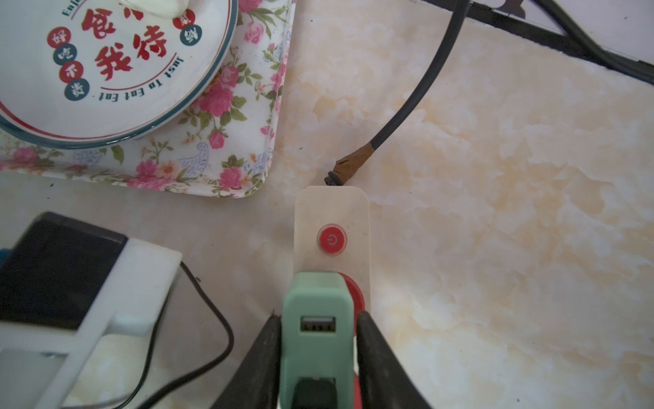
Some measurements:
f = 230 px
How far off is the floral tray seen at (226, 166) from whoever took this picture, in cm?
17.5 cm.
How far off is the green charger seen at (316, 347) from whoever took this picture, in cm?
8.1 cm.
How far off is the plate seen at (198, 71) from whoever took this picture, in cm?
17.2 cm.
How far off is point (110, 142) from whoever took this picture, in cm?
15.0 cm.
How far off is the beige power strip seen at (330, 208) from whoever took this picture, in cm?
14.3 cm.
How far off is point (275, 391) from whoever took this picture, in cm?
7.9 cm.
